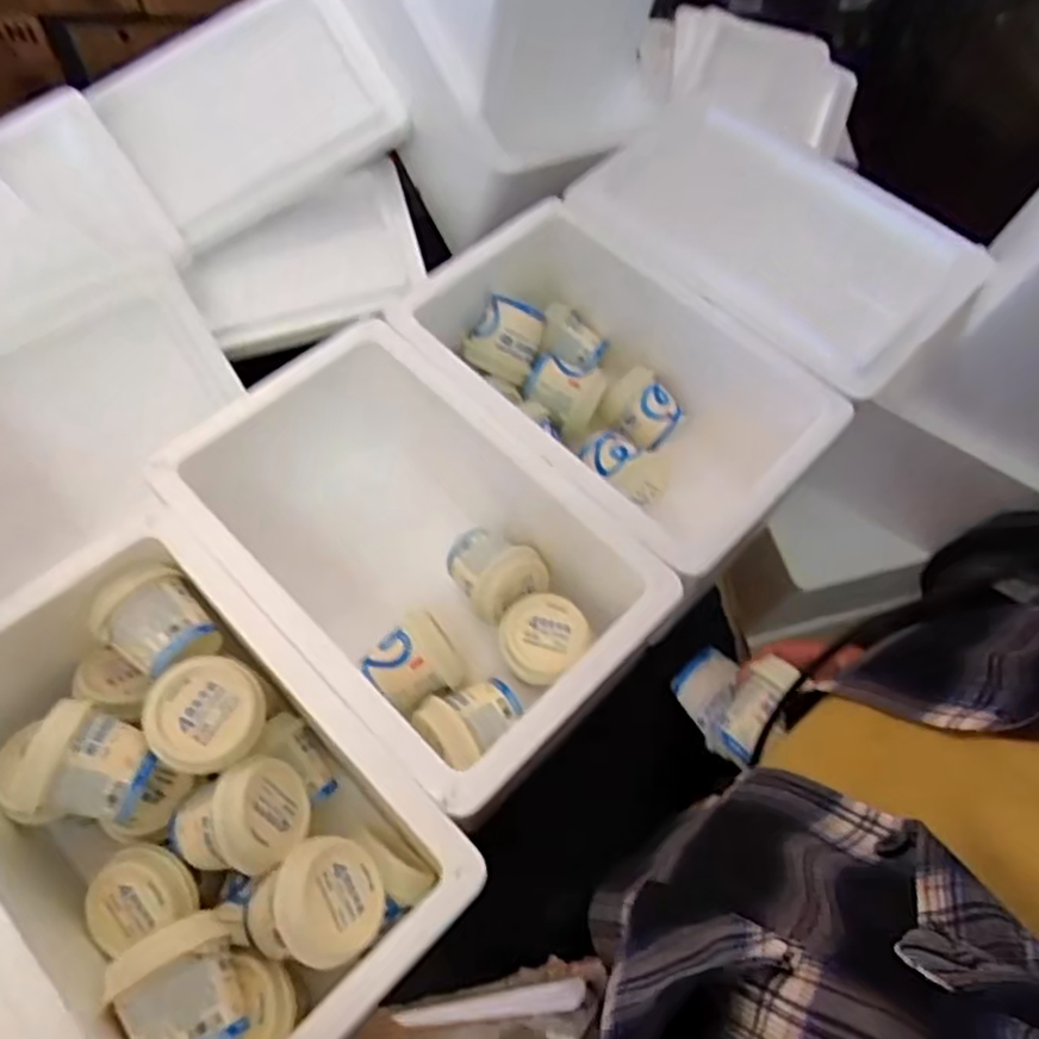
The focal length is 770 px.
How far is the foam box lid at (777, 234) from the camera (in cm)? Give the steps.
Edge pixels: (632, 142), (932, 334)
Physical size ≈ 32.7 cm
Size in the image = sqrt((932 - 632)^2 + (334 - 142)^2) = 356 px
Distance from the camera = focal length * physical size / size in the image = 770 * 32.7 / 356 = 70.7 cm
